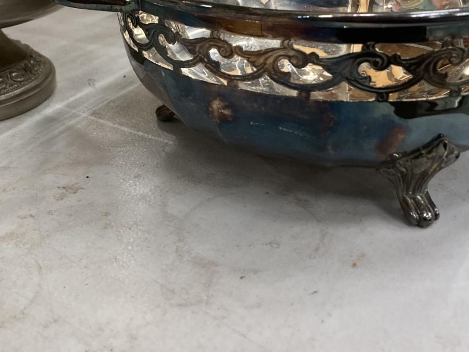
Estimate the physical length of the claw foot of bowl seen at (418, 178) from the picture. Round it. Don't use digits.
Four centimetres
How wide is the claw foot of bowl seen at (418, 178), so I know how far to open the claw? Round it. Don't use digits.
Two centimetres
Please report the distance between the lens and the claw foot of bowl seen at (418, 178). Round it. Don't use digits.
Forty-three centimetres
